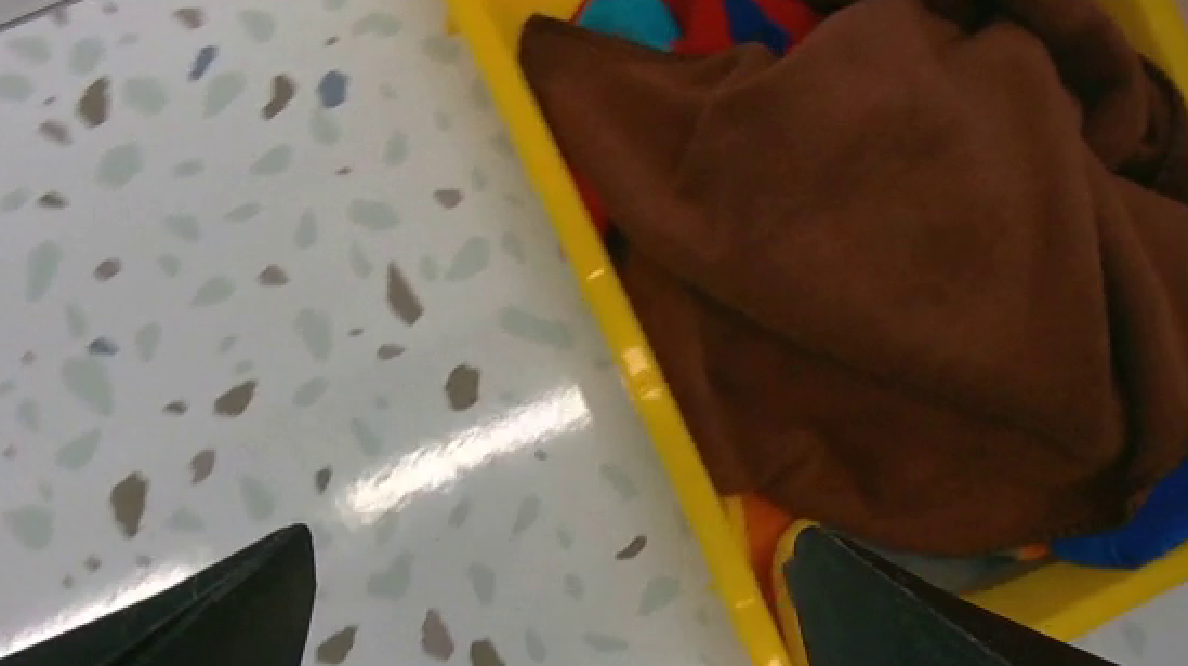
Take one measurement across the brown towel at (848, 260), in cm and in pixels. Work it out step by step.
Real span: about 20.6 cm
Edge pixels: (656, 349), (1179, 109)
Span in the image = sqrt((1179 - 656)^2 + (349 - 109)^2) = 575 px
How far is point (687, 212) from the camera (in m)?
0.28
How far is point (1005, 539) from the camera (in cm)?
31.7
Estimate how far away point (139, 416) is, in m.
0.34
